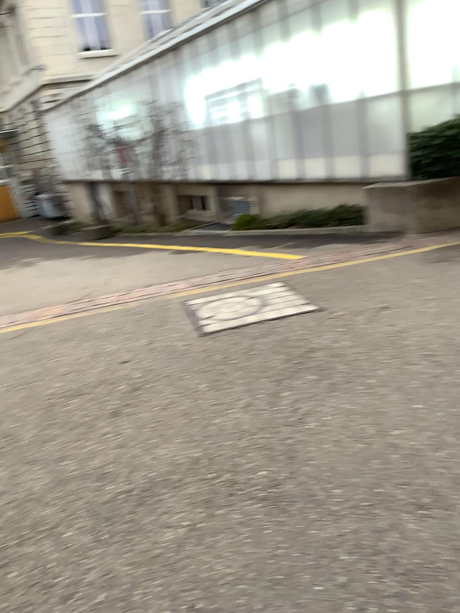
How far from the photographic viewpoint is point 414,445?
8.11 ft

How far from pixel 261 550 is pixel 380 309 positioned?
2.84m

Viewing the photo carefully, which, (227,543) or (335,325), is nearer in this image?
(227,543)

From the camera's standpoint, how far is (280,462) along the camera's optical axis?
2490mm

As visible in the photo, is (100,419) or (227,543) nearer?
(227,543)

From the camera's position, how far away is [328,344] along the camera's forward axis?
12.4 ft

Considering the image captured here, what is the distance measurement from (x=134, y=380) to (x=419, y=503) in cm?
214

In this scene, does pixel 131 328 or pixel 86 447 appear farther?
pixel 131 328

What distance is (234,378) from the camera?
3.45 meters

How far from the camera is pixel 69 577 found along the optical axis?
1972mm

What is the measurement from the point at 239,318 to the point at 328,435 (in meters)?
2.04

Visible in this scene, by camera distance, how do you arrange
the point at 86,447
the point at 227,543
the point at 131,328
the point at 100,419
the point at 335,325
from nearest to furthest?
the point at 227,543 → the point at 86,447 → the point at 100,419 → the point at 335,325 → the point at 131,328

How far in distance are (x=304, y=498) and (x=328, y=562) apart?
365 millimetres

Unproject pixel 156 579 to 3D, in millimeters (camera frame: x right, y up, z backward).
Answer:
(-276, -1054, -1908)

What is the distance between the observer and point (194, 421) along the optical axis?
2.98 meters

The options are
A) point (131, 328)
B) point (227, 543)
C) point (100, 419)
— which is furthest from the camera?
point (131, 328)

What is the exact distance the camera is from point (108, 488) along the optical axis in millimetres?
2473

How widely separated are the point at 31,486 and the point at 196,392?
1.14 metres

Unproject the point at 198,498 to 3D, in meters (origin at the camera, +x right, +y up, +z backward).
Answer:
(-0.14, -0.91, -2.32)

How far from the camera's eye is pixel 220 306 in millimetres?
4973

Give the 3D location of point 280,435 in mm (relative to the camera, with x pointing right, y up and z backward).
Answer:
(275, -729, -2711)

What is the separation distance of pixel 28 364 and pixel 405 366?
2984 mm

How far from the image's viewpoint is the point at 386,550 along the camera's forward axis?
188cm
